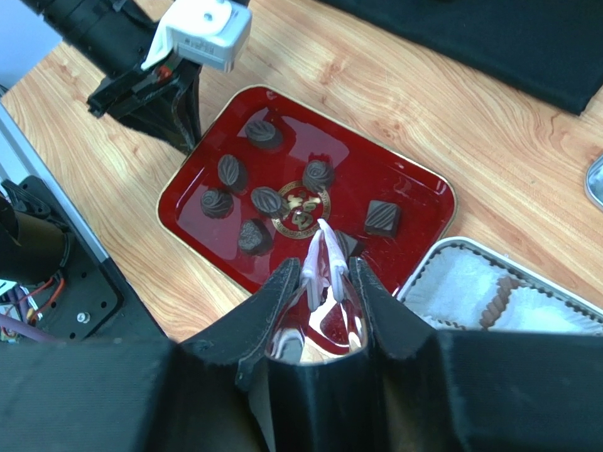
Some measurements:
Input: From where the camera sits, does the point at (x=24, y=169) lie nearer than the point at (x=0, y=265)?
Output: No.
Input: How far does the camera sit from the point at (x=4, y=276)? Measure in millimetres. No need to be exact. Leave out the unit.
Output: 360
Input: depth from camera for the point at (x=377, y=196)
Measure in millimetres. No need to be exact. Leave out the unit.
Output: 347
Input: Distance from the point at (x=462, y=285) to the point at (x=24, y=169)? Measure in millimetres. No need to be exact. Leave out the unit.
Output: 483
Input: How far is the point at (x=239, y=208) from where the picture was taken? Measure in millimetres. No need to be exact. Leave out the unit.
Output: 380
Input: Tell me if the point at (x=462, y=285) is farther away than the point at (x=326, y=40).
Output: No.
